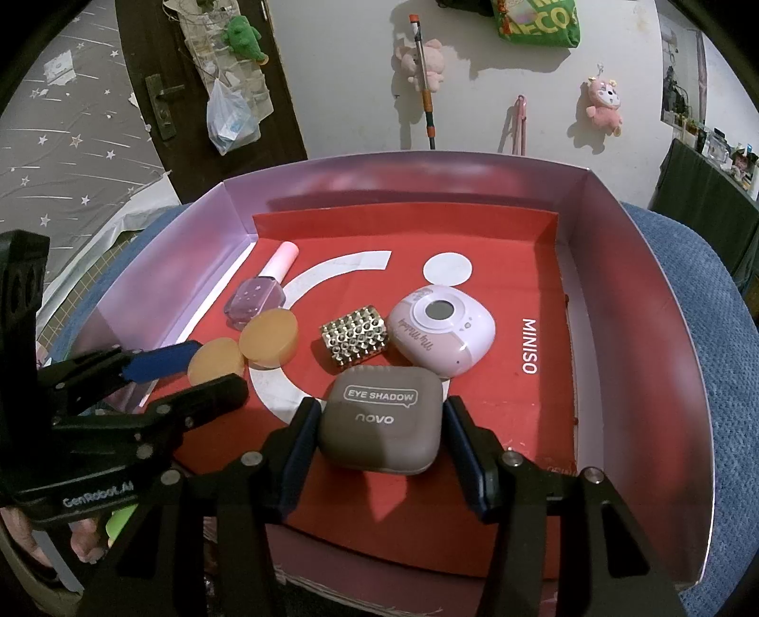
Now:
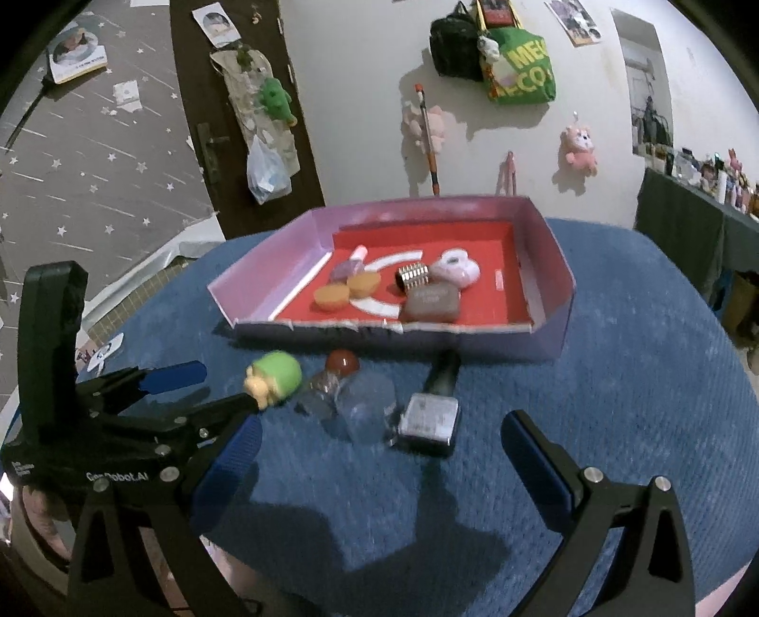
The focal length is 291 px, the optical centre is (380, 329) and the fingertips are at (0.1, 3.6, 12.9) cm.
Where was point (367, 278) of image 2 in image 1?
[273, 333]
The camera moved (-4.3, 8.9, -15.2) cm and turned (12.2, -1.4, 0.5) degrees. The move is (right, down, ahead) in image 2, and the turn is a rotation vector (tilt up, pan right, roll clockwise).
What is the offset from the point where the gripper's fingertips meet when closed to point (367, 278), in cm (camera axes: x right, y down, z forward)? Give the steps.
In image 1: (273, 333)
Lens distortion: small
Without the rotation = (273, 333) rotated by (-12.2, 1.4, -0.5) degrees = (279, 397)
Parallax in y = 397 − 278 = 119 px
Pixels from centre = 397 − 329 = 68 px
Depth = (focal length × move down − pixels from centre × move ahead) / parallax = (291 × 8.9 − 68 × (-15.2)) / 119 = (2589.9 − (-1033.6)) / 119 = 3623.5 / 119 = 30.4 cm
Right of the camera = (x − centre x) × depth / focal length = (367 − 380) × 30.4 / 291 = -1.4 cm
Down from the camera = (y − centre y) × depth / focal length = (278 − 329) × 30.4 / 291 = -5.3 cm
Offset = (right, down, depth) − fingertips = (-1.4, -5.3, 30.4) − (0.1, 3.6, 12.9) = (-1.5, -8.9, 17.5) cm
Between the fingers? no
